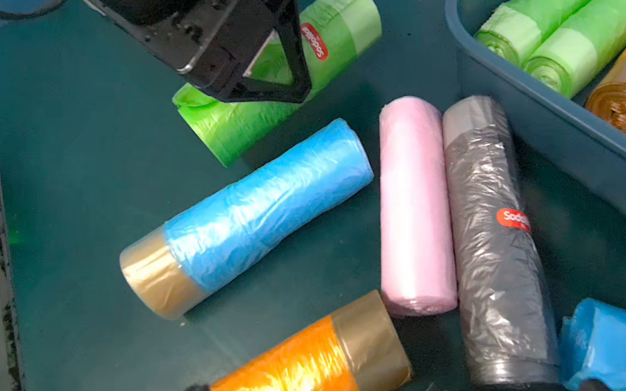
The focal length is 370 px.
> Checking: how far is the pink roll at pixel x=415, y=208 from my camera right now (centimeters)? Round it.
Depth: 21 cm.
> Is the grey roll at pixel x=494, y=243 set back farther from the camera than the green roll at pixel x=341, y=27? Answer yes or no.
No
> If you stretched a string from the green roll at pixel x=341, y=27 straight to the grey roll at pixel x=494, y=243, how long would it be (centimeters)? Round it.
That's roughly 16 cm.
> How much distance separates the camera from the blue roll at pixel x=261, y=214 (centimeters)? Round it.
Its depth is about 23 cm.
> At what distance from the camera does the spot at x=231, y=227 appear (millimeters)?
It's roughly 231 mm from the lens.
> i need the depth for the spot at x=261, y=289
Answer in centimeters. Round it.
The depth is 25 cm.
